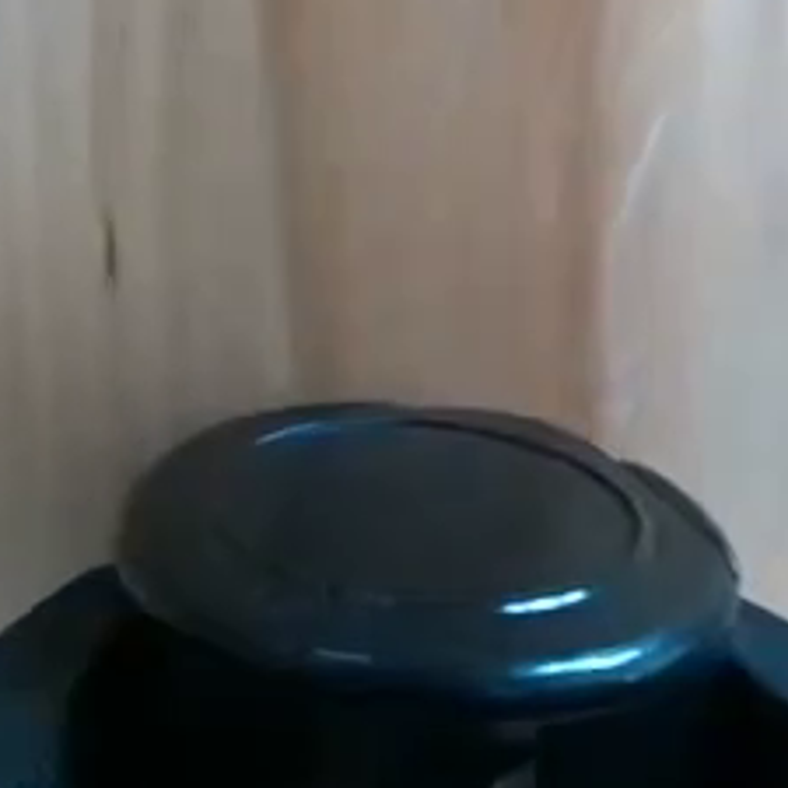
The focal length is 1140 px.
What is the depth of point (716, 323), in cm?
11.0
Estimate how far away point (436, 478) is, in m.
0.093
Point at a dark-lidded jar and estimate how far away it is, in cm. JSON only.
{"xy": [439, 593], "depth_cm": 7.8}
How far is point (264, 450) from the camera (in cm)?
9.6
